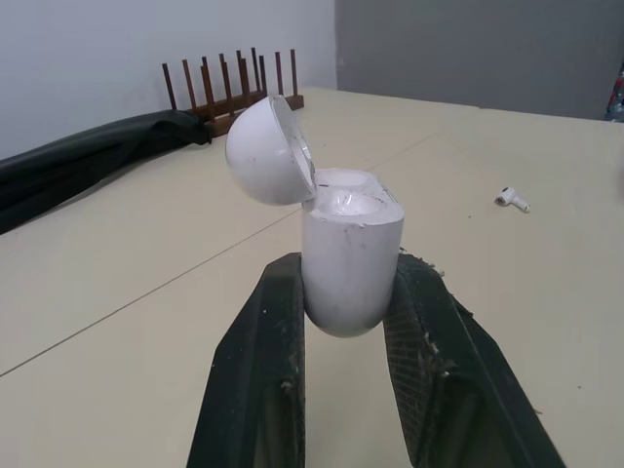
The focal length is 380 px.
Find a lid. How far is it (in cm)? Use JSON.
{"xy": [267, 153], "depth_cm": 7.0}
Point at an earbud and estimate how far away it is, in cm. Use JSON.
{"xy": [508, 195], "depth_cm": 31.7}
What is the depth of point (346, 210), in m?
0.07
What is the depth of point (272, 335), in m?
0.06
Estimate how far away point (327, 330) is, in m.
0.08
